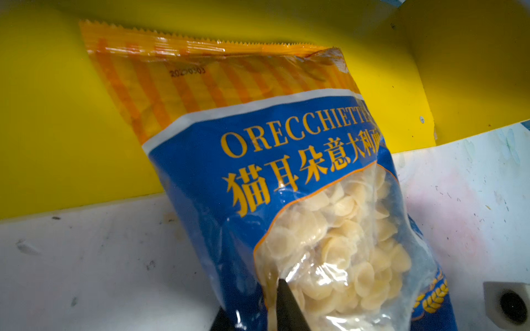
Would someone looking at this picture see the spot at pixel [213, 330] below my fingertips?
yes
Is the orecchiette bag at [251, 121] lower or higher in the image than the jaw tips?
higher
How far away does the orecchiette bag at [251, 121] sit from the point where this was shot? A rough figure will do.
4 inches
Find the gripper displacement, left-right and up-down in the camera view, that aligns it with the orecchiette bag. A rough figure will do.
left by 0 inches; up by 3 inches
